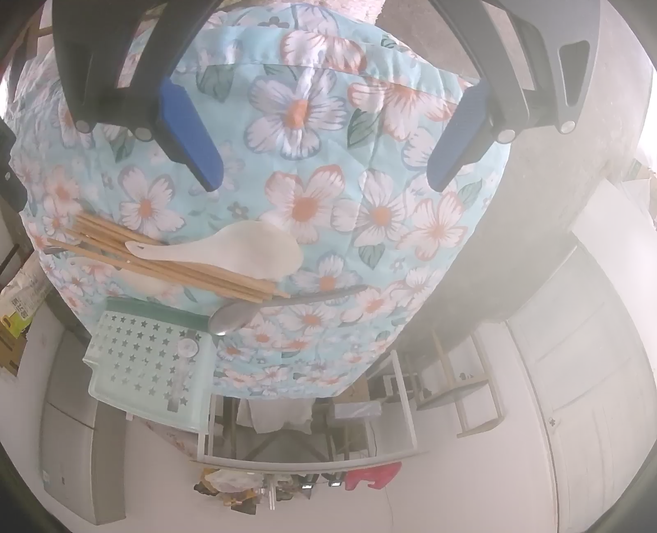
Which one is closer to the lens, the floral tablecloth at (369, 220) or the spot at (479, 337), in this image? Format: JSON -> {"estimate": "floral tablecloth at (369, 220)"}
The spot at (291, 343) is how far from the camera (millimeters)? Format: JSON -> {"estimate_mm": 317}
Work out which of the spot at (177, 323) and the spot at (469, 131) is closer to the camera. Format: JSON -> {"estimate": "spot at (469, 131)"}
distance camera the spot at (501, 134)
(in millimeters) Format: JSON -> {"estimate_mm": 61}
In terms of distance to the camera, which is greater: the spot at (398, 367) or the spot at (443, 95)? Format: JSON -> {"estimate": "spot at (398, 367)"}
